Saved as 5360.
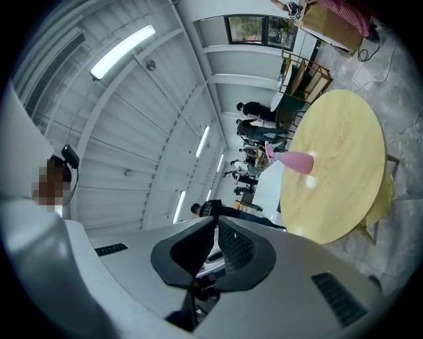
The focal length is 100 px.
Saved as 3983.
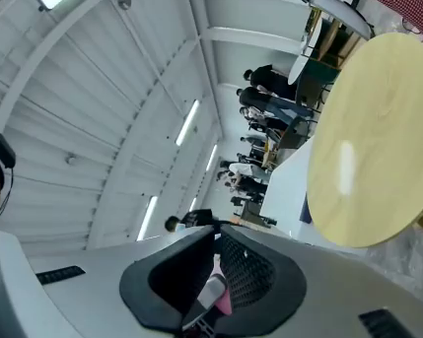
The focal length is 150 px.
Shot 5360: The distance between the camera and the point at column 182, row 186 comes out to 3.23 m.
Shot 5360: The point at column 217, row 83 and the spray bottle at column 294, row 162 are 3.37 m apart.
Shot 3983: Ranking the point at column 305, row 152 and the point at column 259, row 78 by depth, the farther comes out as the point at column 259, row 78.
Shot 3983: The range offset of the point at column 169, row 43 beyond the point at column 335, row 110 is 1.53 m.
